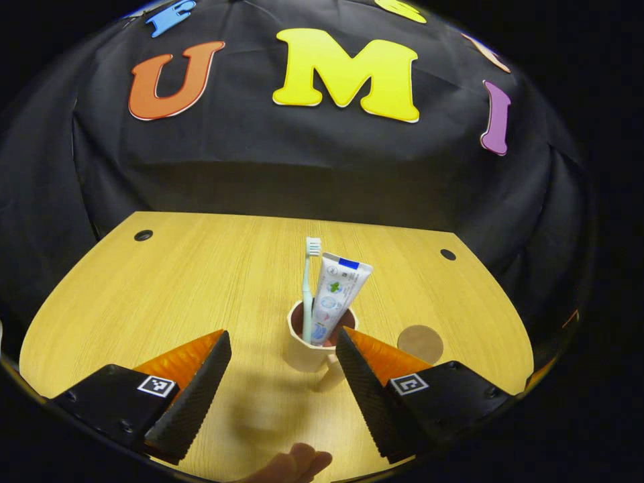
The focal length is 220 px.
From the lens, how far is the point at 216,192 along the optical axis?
0.49 metres

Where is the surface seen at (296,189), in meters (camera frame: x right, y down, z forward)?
(-0.061, -0.146, 0.514)

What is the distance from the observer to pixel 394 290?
0.38m

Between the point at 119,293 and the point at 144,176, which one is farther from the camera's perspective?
the point at 144,176

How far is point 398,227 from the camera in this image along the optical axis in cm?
61.1

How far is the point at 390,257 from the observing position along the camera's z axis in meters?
0.47

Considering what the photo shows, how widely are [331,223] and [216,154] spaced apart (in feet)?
1.18

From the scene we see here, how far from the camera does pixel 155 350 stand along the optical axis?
0.18m

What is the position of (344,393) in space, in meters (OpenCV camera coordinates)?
(0.038, 0.206, 0.197)

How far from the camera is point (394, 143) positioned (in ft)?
1.50

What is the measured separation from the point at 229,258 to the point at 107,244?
35.0 cm

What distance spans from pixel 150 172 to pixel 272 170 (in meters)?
0.35

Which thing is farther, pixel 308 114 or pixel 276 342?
pixel 308 114

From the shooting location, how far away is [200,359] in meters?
0.09

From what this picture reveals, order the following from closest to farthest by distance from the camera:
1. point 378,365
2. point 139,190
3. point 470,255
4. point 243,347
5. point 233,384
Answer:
point 378,365 < point 233,384 < point 243,347 < point 139,190 < point 470,255

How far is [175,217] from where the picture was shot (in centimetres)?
49.0

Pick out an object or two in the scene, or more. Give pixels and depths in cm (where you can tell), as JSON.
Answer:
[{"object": "pale green toothbrush", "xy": [307, 296]}, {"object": "beige ceramic cup", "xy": [308, 352], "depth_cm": 17.9}, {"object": "white toothpaste tube", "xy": [337, 296]}, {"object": "round brown coaster", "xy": [420, 342], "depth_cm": 27.6}]

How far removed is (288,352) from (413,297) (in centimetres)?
26.0
